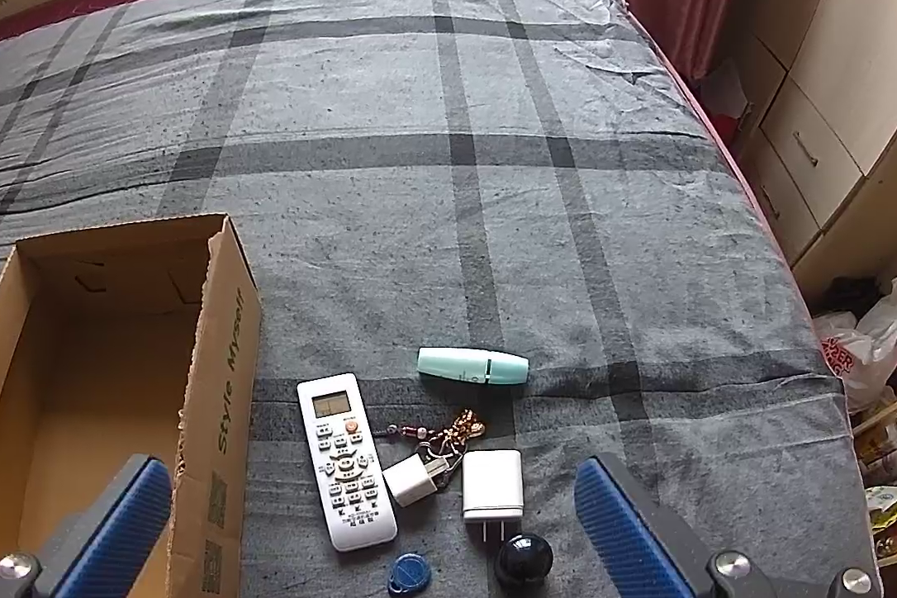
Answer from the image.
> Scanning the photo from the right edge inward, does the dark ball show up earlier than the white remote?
yes
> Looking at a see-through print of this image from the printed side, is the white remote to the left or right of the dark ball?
left
